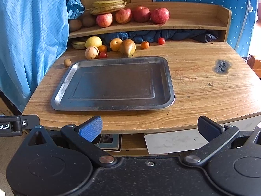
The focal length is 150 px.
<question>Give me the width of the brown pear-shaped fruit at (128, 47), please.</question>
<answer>5.2 cm</answer>
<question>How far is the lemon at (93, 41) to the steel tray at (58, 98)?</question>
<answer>24.6 cm</answer>
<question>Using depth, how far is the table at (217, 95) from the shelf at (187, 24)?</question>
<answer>31.3 cm</answer>
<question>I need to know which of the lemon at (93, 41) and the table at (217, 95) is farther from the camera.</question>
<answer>The lemon</answer>
